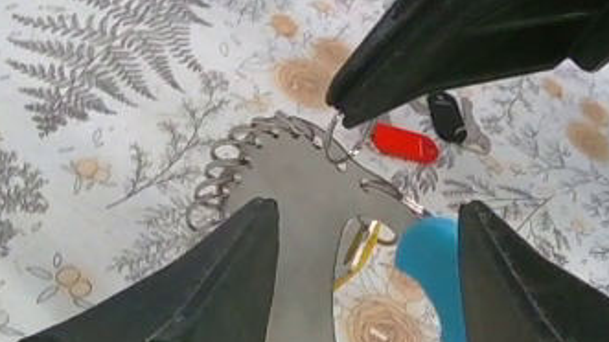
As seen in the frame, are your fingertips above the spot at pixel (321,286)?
yes
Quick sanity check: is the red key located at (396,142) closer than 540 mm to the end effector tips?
yes
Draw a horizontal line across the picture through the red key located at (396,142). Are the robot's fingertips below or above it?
below
